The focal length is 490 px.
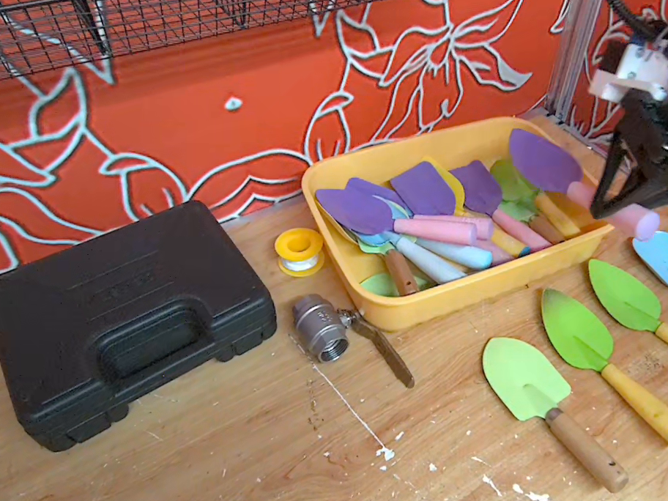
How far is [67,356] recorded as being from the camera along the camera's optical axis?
476 millimetres

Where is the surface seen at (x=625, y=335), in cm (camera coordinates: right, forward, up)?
(33.8, 52.2, -9.1)

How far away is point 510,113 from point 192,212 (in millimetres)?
581

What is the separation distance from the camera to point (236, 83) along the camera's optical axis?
2.062 ft

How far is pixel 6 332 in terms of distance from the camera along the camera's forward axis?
501 millimetres

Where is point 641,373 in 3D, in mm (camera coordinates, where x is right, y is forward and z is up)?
(336, 486, -125)

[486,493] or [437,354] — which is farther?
[437,354]

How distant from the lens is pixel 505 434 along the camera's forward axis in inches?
17.81

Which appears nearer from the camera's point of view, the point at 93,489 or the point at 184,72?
the point at 93,489

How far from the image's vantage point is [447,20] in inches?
28.26

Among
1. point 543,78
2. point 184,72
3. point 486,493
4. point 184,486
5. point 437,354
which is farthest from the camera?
point 543,78

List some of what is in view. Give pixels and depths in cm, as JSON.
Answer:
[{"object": "storage box", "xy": [453, 300], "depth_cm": 52.8}, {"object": "black case", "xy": [127, 318], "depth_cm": 50.1}]

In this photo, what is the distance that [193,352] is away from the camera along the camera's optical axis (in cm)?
49.9

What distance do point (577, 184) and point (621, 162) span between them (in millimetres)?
189

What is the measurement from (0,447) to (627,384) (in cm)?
60.9

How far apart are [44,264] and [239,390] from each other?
0.781ft

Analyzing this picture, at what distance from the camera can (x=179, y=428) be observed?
19.20 inches

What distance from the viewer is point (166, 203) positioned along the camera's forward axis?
26.36 inches
